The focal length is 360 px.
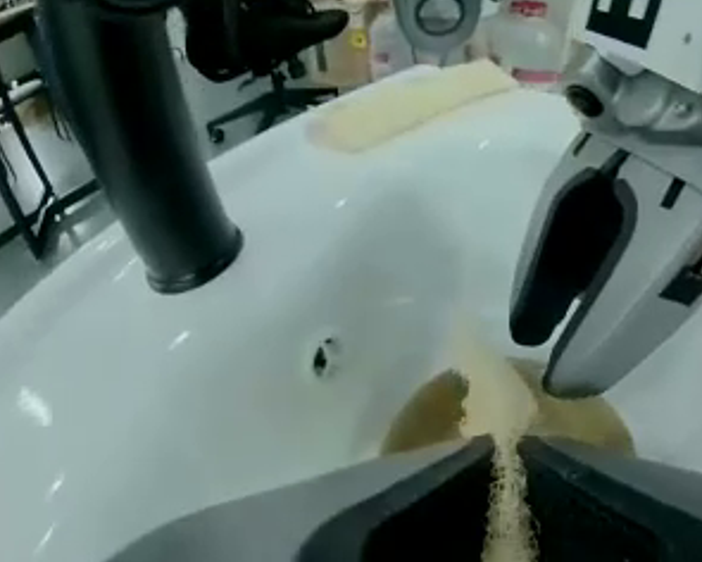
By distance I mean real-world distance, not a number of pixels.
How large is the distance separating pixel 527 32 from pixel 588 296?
158.0 cm

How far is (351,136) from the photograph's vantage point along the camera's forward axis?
237mm

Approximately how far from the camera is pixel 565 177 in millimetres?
137

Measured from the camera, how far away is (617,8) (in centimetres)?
7.6

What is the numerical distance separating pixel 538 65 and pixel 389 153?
1.47m

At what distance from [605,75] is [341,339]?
6.11 inches

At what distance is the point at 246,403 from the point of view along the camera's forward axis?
5.71 inches

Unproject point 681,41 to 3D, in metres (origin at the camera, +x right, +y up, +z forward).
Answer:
(0.077, 0.063, 0.053)

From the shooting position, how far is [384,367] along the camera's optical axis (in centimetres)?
16.8

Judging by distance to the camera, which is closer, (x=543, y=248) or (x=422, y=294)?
(x=543, y=248)

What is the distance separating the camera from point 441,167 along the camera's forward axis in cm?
22.4

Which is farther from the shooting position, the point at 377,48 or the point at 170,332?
the point at 377,48

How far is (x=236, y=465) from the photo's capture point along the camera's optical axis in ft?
0.45

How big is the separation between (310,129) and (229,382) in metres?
0.17

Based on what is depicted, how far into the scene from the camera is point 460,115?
0.26 m

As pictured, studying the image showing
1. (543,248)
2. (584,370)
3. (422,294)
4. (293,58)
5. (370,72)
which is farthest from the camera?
(370,72)

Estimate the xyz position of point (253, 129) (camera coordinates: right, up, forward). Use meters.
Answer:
(-0.447, 0.634, 1.575)

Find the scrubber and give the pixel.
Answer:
(505, 486)
